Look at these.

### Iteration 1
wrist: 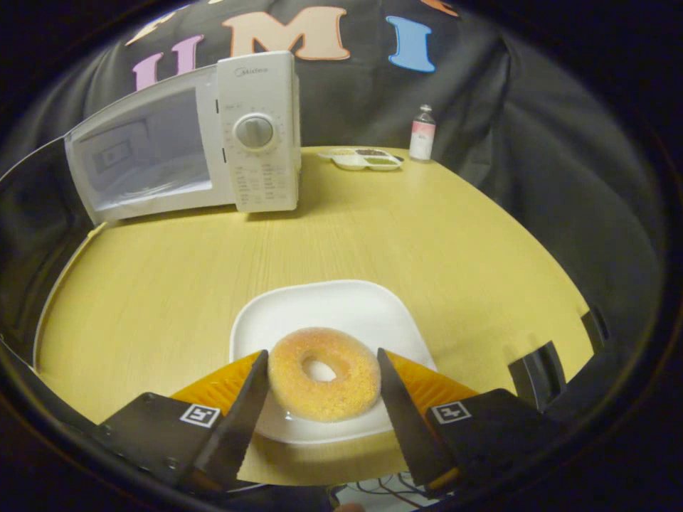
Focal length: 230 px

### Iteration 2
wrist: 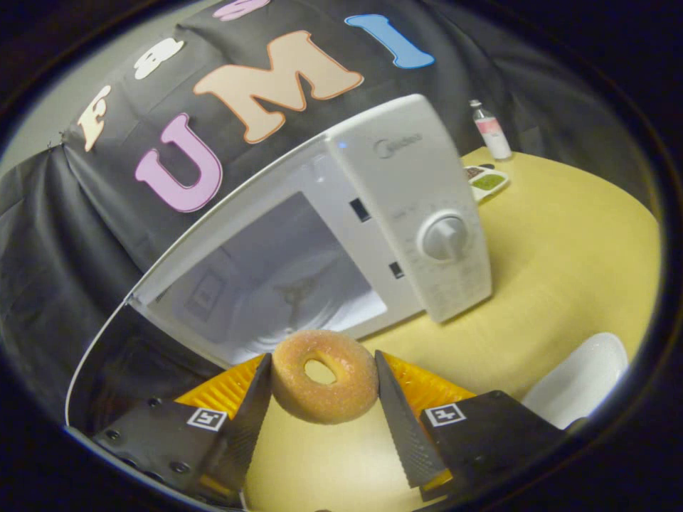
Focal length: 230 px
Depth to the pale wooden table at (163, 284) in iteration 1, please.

0.195 m

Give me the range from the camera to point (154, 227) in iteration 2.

0.522 m

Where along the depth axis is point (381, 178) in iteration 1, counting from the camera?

0.440 m

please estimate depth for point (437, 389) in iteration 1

0.086 m

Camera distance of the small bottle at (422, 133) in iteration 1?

0.495 m

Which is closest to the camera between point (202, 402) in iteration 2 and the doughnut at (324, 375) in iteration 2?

point (202, 402) in iteration 2

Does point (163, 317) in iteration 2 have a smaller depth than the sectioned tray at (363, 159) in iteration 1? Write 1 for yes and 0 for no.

1

